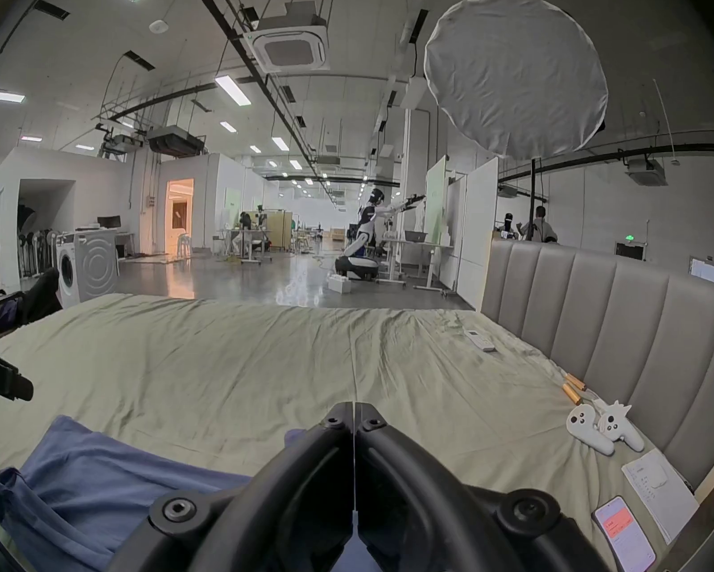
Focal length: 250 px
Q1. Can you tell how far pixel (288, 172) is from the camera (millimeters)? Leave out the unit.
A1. 7275

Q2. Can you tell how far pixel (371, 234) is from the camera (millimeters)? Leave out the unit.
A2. 4181

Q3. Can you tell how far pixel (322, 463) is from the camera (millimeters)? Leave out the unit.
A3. 66

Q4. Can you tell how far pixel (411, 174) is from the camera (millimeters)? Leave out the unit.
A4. 5596

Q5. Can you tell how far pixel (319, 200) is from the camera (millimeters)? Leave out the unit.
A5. 7142

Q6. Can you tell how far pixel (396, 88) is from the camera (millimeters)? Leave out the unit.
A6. 5086

